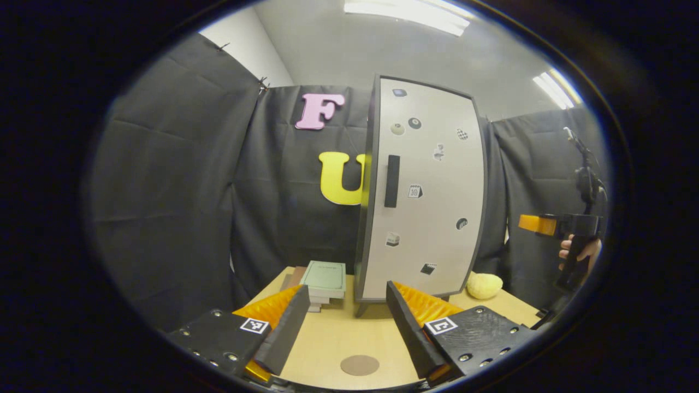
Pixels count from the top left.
How far apart are the surface at x=374, y=270 and the surface at x=397, y=243 in real space, point to point in cm? Round it.
Approximately 11 cm.
what's the real distance the surface at x=462, y=201 to the surface at x=348, y=104
In cm, please. Round it.
I'd say 96 cm.
What's the depth of the surface at x=462, y=201 in this frame in cm? Round it.
Estimated at 44 cm.
Depth of the surface at x=397, y=243 from the viewer in cm? Round it.
Approximately 45 cm.
Quick one: the surface at x=374, y=270 or the surface at x=348, y=104, which is farther out from the camera?
The surface at x=348, y=104 is further.
how far the surface at x=308, y=182 from the surface at x=345, y=95
In cm, please. Round it.
roughly 73 cm
